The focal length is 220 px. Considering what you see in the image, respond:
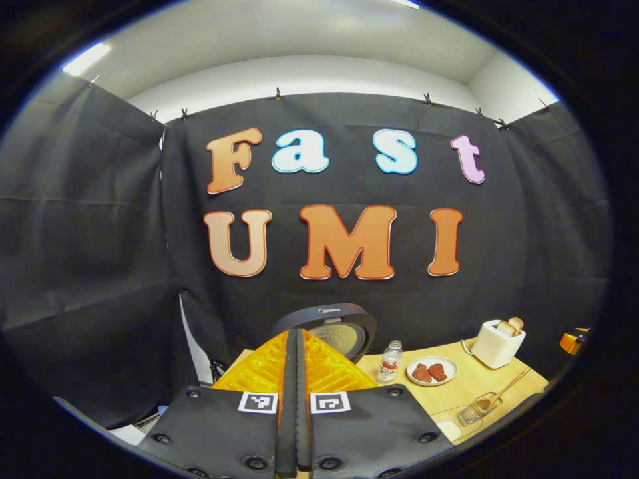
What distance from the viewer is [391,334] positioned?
793 millimetres

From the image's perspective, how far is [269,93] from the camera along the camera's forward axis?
82.5 centimetres

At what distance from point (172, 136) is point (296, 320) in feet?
3.97

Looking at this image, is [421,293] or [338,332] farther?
[421,293]

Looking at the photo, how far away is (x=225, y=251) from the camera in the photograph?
85.8 centimetres

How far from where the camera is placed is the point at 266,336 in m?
0.88

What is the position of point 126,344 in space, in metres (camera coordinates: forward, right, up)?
(0.447, -0.700, -0.458)

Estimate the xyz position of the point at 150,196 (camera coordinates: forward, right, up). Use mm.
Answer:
(748, -780, 237)

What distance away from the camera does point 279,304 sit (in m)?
0.85

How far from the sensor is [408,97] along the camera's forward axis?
0.79 m

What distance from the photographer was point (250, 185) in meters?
0.82

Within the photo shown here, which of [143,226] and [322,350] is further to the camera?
[143,226]

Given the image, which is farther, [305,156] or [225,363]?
[225,363]

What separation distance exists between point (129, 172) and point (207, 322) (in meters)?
0.94

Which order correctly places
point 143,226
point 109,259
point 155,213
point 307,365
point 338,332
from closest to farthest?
point 307,365 < point 338,332 < point 109,259 < point 143,226 < point 155,213

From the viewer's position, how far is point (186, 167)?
0.86 metres

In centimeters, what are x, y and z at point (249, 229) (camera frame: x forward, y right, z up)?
(83.2, -28.5, 4.8)

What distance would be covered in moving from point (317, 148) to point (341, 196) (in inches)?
9.92

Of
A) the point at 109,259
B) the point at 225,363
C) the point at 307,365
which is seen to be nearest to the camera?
the point at 307,365

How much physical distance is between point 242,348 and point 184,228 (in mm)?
772

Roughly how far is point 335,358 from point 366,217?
72.3 cm

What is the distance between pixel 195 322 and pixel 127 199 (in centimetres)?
77.3

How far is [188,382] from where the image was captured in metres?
0.74
